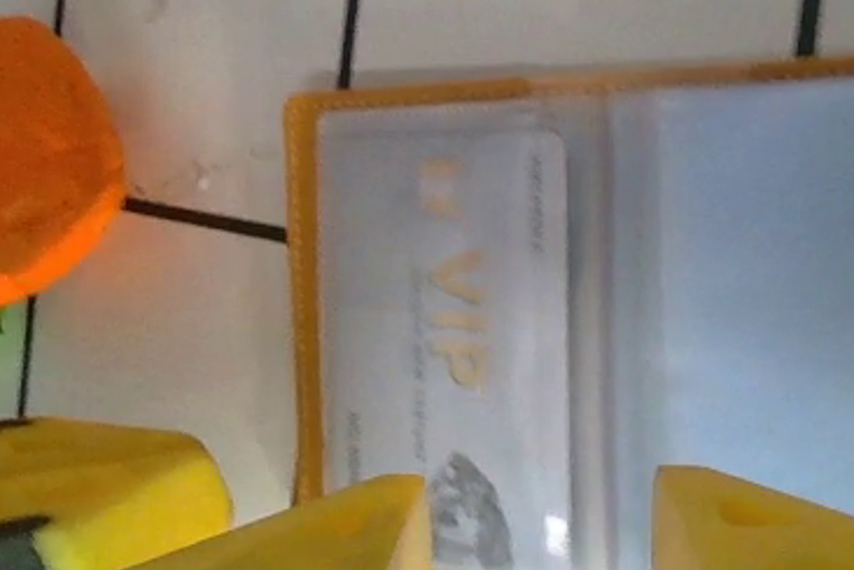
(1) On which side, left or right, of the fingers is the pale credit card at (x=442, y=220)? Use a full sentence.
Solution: Relative to the end effector, the pale credit card at (x=442, y=220) falls on the left.
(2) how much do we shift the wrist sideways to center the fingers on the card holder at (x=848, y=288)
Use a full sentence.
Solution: The off-center distance of the card holder at (x=848, y=288) from the gripper centerline is 5.2 centimeters to the right.
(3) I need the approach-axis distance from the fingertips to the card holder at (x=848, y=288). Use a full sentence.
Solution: The approach-axis offset between the TCP and the card holder at (x=848, y=288) is 5.9 centimeters.
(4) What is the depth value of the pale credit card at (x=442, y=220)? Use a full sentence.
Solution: The distance from the camera to the pale credit card at (x=442, y=220) comes out to 18.6 centimeters.
